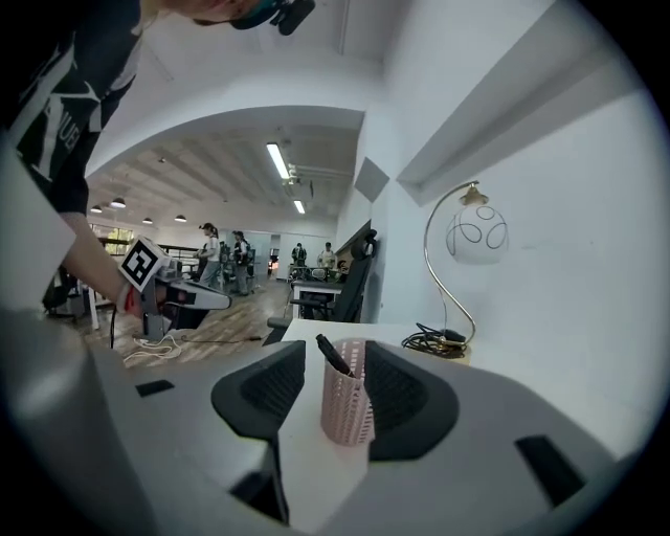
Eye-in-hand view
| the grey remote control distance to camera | no grey remote control in view |
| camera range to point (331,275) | 1.76 metres |
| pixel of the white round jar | can't see any white round jar |
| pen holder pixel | (345,403) |
